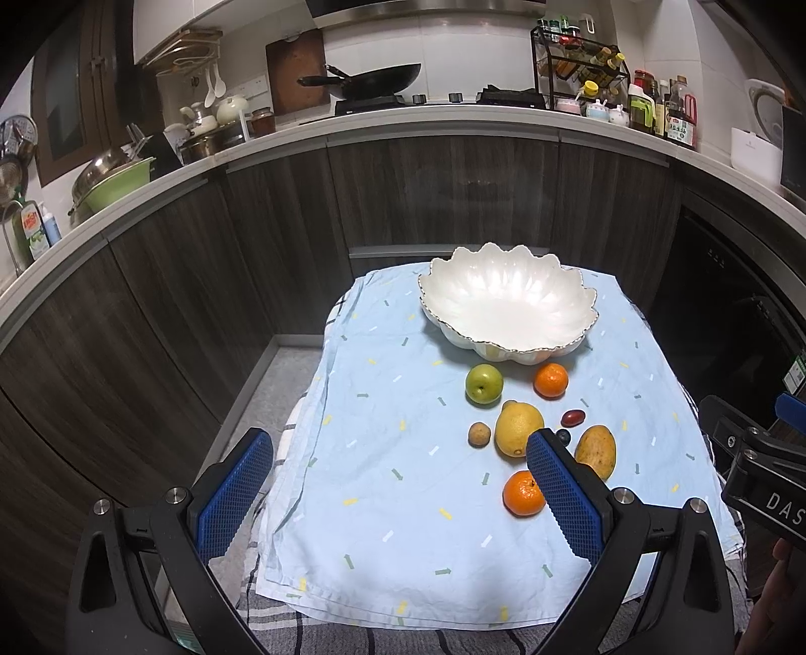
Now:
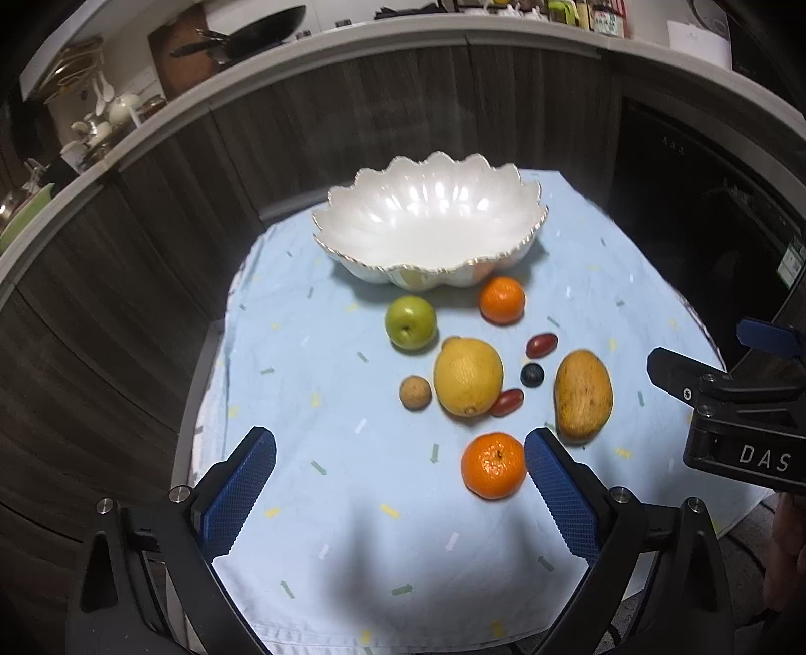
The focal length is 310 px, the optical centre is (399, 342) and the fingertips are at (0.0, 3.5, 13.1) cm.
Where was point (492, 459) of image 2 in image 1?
[528, 485]
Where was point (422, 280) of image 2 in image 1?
[498, 354]
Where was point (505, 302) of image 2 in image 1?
[553, 382]
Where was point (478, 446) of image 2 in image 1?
[519, 476]
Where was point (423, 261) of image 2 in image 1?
[504, 342]
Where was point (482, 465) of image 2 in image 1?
[520, 488]
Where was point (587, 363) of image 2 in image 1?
[602, 435]
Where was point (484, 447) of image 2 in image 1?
[523, 477]
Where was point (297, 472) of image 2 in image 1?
[377, 475]
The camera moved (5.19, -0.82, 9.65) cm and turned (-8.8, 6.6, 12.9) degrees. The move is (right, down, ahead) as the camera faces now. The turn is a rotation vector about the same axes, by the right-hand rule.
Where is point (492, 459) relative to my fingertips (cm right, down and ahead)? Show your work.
In image 1: (528, 485)
Lens distortion: too large to triangulate
Depth by eye ≈ 18.3 cm
Right of the camera ≈ 6.0 cm
Down from the camera ≈ 7.5 cm
Offset = (right, down, depth) - fingertips = (6.0, 7.5, 18.3) - (0.0, 3.5, 13.1) = (6.0, 4.0, 5.2) cm
Between the fingers? no
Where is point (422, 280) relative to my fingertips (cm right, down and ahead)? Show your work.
In image 1: (498, 354)
Lens distortion: too large to triangulate
Depth by eye ≈ 27.6 cm
Right of the camera ≈ 2.1 cm
Down from the camera ≈ -5.7 cm
Offset = (right, down, depth) - fingertips = (2.1, -5.7, 27.6) - (0.0, 3.5, 13.1) = (2.1, -9.2, 14.5) cm
Between the fingers? no
